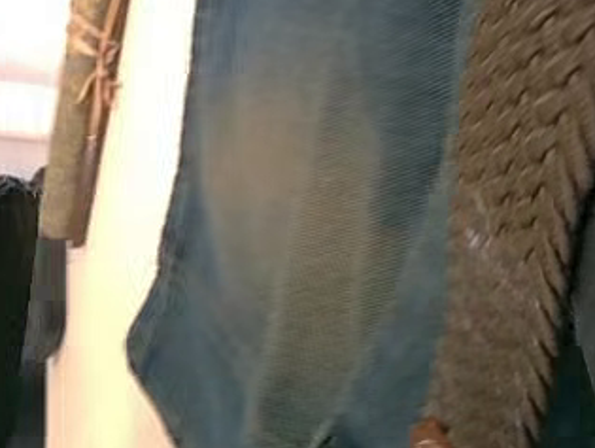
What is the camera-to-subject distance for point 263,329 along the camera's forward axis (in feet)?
0.910

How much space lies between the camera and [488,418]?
0.347 ft

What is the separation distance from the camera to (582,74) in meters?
0.090

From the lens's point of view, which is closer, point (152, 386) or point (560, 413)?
point (560, 413)

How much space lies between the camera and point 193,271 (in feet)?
1.210

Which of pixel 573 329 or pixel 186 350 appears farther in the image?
pixel 186 350

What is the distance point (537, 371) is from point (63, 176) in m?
0.619

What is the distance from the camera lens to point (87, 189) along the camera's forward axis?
673 millimetres

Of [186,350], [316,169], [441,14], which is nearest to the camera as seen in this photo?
[441,14]

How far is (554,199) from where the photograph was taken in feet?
0.310

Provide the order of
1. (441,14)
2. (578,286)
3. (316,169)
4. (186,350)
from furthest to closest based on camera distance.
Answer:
1. (186,350)
2. (316,169)
3. (441,14)
4. (578,286)

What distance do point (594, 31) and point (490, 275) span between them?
35 millimetres

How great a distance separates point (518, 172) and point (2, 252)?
2.57 inches

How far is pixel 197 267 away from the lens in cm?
36.3

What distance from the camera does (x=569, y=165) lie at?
9.2 centimetres

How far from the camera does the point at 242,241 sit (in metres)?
0.309

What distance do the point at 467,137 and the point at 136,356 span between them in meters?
0.361

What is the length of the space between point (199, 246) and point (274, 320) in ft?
0.369

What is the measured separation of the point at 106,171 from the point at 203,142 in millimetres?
294

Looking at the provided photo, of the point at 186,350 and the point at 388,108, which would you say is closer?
the point at 388,108

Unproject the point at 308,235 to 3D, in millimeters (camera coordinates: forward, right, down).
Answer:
(245, 3, 3)

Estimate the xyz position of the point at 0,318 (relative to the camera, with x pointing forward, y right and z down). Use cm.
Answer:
(8.2, -3.3, 1.1)

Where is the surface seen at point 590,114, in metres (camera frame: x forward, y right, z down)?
(0.090, 0.035, -0.013)
